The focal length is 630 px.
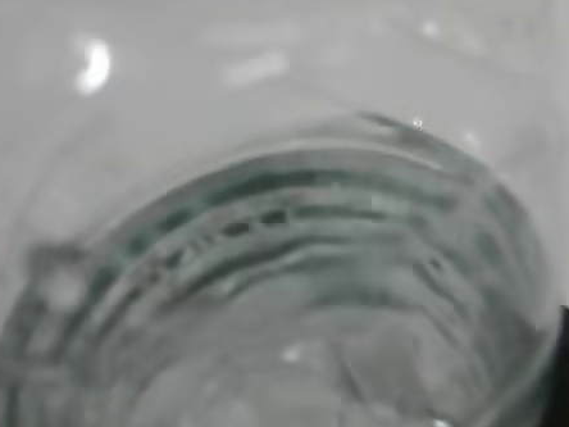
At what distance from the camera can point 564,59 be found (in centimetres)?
24.8

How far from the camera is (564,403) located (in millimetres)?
93

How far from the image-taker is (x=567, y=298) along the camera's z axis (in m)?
0.162

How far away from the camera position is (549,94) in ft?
0.773

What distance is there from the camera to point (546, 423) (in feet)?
0.334

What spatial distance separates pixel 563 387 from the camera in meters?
0.093
